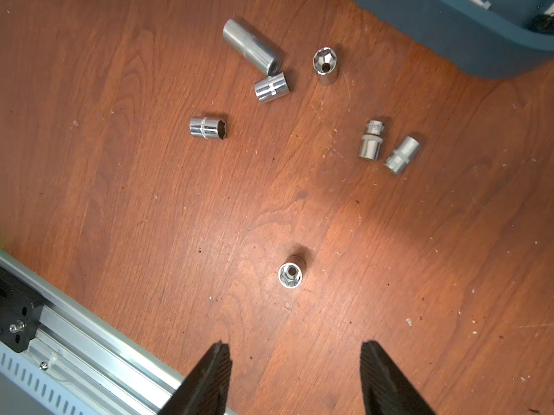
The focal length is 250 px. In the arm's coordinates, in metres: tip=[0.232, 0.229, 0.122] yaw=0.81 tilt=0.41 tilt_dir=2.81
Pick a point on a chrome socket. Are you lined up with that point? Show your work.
Chrome socket: pixel (371, 144)
Spot straight below the gripper: (325, 270)
Gap right in the image ~ 0.033 m
Gap up in the image ~ 0.092 m
Image right, in the arm's axes = (cos(yaw), sin(yaw)) = (cos(0.81), sin(0.81)) = (0.689, 0.724)
Image up, in the arm's axes = (-sin(yaw), cos(yaw)) = (-0.724, 0.689)
Move = gap right * image right + gap up * image up = 0.033 * (0.689, 0.724) + 0.092 * (-0.724, 0.689) = (-0.044, 0.087) m
Goal = tip + move = (0.232, 0.229) + (-0.044, 0.087) = (0.188, 0.316) m
Distance to move = sqrt((-0.044)**2 + 0.087**2) = 0.097 m
Lined up (within 0.02 m)? 0.097 >= 0.02, so no
